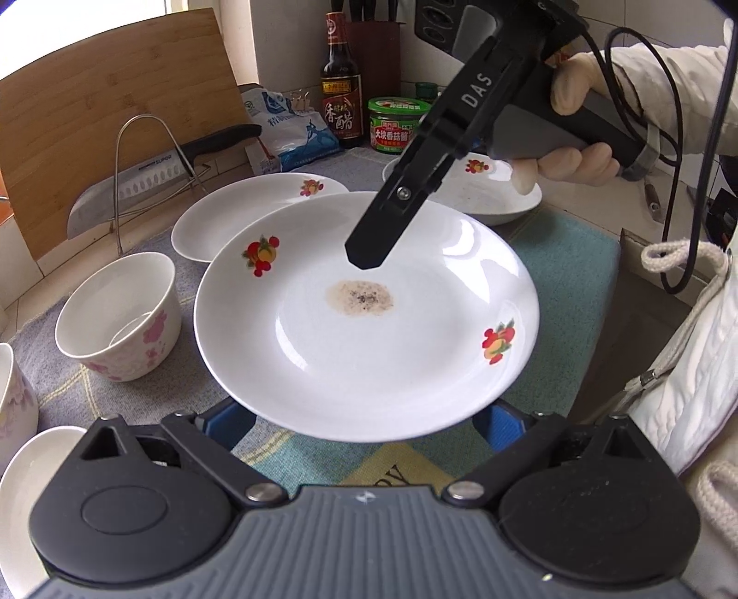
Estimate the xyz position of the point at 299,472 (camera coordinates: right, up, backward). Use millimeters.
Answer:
(-35, -86, -165)

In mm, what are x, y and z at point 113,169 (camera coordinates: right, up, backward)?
(-305, 169, -308)

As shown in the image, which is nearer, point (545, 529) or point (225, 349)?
point (545, 529)

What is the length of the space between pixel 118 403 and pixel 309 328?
157 mm

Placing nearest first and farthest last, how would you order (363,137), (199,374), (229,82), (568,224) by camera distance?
(199,374) < (568,224) < (229,82) < (363,137)

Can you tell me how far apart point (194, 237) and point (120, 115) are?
0.22m

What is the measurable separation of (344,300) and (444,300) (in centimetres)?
5.7

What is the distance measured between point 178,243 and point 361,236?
22.5 centimetres

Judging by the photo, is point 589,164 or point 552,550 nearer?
point 552,550

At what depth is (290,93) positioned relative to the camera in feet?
1.72

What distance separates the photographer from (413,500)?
0.06 meters

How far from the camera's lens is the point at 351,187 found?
0.41m

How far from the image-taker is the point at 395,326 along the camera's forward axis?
0.601 feet

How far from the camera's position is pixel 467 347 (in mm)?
170

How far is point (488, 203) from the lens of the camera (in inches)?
14.11

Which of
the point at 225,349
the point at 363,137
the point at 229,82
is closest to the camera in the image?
the point at 225,349

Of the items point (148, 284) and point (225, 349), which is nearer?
point (225, 349)

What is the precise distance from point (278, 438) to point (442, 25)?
0.27 m

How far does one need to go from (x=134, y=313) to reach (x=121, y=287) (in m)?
0.03

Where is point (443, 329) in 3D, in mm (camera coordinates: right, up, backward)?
(42, -11, -181)

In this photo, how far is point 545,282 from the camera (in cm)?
26.9

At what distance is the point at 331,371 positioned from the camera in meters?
0.16

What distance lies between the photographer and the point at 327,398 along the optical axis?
150mm
